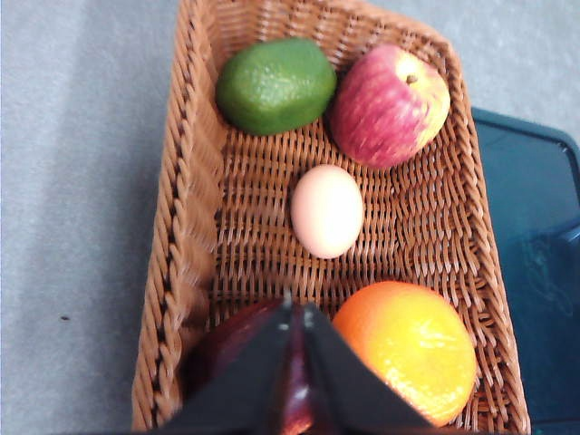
### Please tell me the depth of the red apple at [390, 111] as seen from the camera.
a. 17.7 inches
b. 9.6 inches
c. 32.6 inches
b

### Edge to edge, how wide is the smooth pale egg at [327, 212]?
a. 5.4 inches
b. 3.0 inches
c. 1.7 inches
d. 9.5 inches
c

### How broad is the red apple at [390, 111]?
a. 2.7 inches
b. 4.4 inches
a

